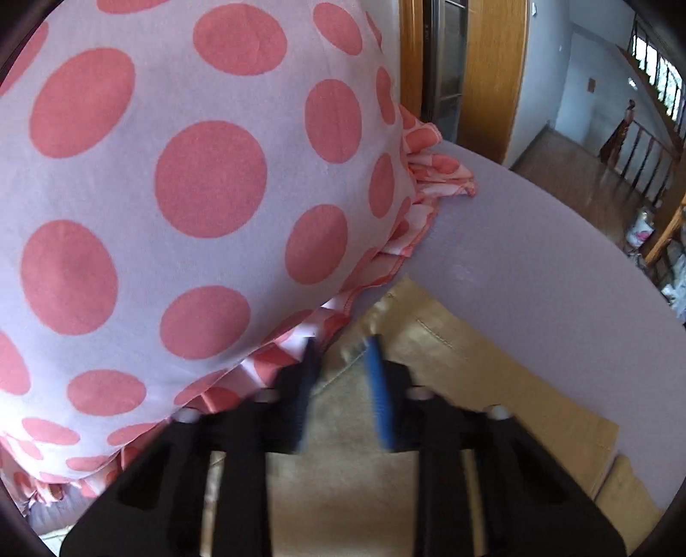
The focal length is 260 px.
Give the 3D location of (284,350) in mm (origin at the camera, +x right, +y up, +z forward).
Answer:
(-28, -34, 120)

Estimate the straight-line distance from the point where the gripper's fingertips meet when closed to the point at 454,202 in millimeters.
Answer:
145

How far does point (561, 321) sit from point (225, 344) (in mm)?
181

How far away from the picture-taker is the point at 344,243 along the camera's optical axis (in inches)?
3.69

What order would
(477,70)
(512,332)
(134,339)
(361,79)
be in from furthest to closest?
(477,70) → (512,332) → (361,79) → (134,339)

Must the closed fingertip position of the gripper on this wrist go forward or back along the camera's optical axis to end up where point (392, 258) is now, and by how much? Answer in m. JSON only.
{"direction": "forward", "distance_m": 0.024}

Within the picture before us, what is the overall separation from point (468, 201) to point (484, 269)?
0.072 m

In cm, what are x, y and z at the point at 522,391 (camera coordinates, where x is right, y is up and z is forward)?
(9.0, -5.7, 10.1)

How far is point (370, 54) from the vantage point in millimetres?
73

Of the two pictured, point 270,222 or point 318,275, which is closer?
point 270,222

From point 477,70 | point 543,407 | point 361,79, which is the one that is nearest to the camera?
point 361,79

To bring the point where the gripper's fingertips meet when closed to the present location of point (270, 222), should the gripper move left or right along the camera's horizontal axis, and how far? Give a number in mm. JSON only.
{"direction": "left", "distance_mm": 20}

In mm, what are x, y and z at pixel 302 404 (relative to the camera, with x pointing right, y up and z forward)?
(-13, -42, 80)

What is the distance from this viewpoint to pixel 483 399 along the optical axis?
0.102 meters

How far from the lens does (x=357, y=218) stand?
0.094 metres

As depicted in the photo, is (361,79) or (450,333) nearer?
(361,79)

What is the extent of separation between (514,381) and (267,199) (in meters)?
0.134

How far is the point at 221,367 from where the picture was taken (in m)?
0.081

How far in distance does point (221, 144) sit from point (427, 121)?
1265 millimetres

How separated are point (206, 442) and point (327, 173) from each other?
0.089 metres

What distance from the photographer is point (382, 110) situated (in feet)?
0.292

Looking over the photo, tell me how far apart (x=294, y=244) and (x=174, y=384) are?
0.194 ft

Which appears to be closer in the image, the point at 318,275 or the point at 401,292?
the point at 318,275

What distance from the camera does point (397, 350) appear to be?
0.121 m

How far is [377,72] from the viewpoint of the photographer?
8.0cm

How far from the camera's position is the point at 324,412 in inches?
4.29

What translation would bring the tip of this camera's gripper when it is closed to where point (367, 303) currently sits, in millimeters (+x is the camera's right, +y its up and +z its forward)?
(12, 23, 10)
